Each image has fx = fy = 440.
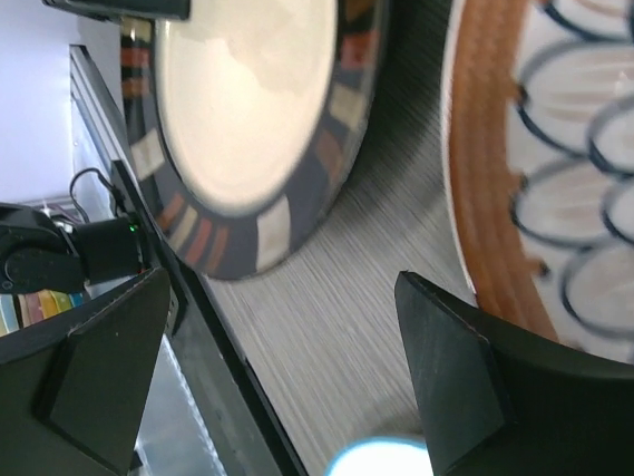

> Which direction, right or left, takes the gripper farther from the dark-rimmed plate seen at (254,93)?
right
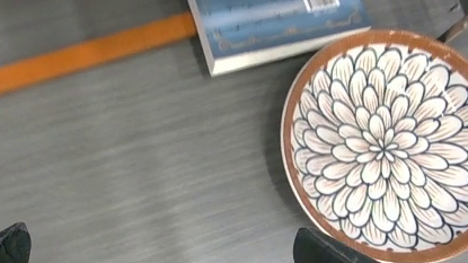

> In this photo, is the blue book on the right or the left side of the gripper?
right
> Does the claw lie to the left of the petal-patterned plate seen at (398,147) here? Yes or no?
yes
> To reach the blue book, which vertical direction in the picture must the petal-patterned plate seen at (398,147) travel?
up
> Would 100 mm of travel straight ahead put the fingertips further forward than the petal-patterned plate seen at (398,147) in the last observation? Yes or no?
no
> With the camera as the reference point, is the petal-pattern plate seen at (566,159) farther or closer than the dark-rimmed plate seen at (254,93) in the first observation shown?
closer
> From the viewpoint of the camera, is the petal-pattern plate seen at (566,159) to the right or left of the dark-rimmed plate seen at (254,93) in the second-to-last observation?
right
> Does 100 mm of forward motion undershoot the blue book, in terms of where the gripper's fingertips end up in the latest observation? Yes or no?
yes
